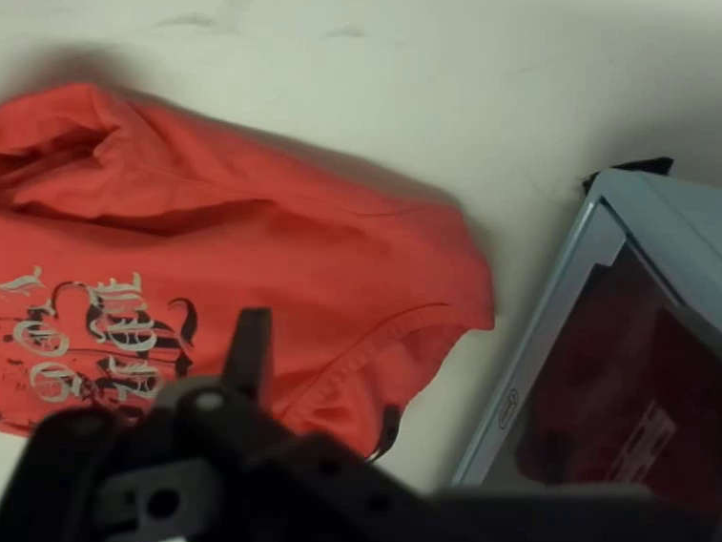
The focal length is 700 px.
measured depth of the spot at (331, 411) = 402 mm.
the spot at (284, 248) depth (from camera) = 346 mm.
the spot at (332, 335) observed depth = 375 mm.
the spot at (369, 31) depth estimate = 318 mm.
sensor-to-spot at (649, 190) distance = 321 mm.
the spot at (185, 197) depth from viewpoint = 329 mm.
